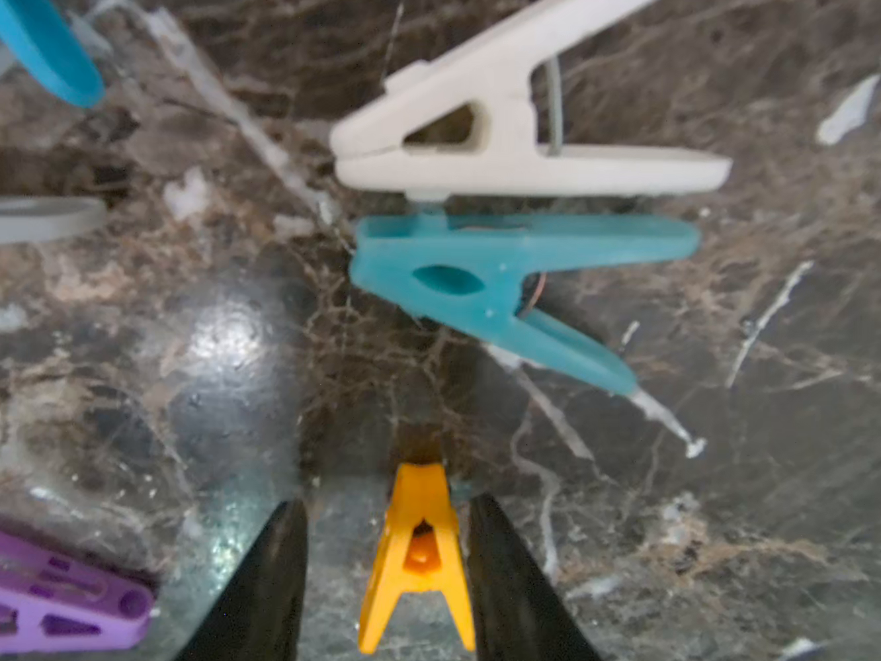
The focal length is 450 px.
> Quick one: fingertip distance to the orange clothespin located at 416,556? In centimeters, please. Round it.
1
